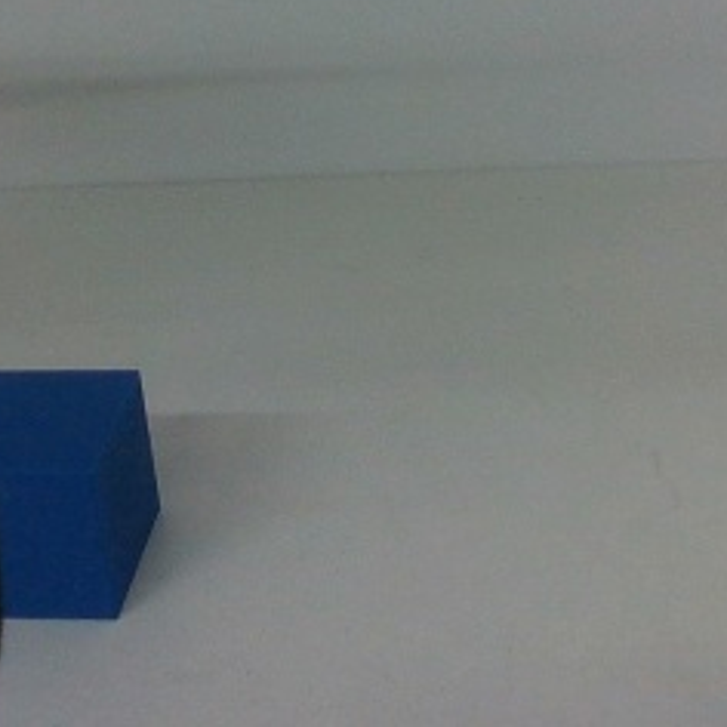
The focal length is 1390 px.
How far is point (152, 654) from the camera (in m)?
0.374
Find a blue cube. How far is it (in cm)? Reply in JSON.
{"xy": [53, 423], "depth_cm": 39.0}
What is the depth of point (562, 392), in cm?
47.9
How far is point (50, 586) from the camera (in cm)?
38.6
